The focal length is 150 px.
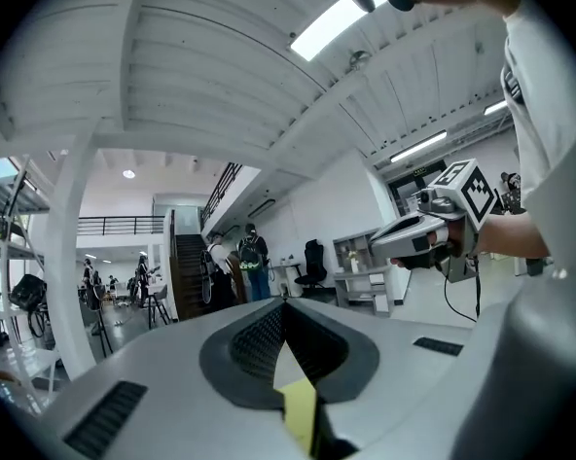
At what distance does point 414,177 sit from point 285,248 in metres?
4.464

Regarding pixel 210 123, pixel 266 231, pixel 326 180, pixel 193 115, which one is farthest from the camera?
pixel 266 231

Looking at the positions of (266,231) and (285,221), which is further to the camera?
(266,231)

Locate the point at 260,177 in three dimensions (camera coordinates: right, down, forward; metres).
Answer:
(-0.465, -0.883, 2.351)

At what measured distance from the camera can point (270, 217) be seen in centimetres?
416.2

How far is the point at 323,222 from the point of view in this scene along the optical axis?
291.3cm

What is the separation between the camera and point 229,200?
3204 millimetres

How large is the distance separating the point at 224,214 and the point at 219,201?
89.5cm

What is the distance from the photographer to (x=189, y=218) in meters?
6.756

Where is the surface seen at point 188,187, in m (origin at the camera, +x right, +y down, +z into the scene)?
(-4.656, -1.990, 5.918)

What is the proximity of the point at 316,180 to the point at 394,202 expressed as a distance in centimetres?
277.6

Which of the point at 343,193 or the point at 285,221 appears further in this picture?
the point at 285,221

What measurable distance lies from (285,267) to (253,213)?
162.2 cm

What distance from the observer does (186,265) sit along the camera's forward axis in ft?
12.336

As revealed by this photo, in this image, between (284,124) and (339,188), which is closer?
(284,124)

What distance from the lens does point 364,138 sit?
217.7cm

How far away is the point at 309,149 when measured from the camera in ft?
7.449

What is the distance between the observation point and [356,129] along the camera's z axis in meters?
1.950

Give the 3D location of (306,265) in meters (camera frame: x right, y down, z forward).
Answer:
(0.395, 0.734, 3.005)

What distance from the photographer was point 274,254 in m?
4.049

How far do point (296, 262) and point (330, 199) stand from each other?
1.551 metres

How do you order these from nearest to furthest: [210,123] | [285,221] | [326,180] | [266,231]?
[210,123]
[326,180]
[285,221]
[266,231]

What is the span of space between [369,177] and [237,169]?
277.3cm
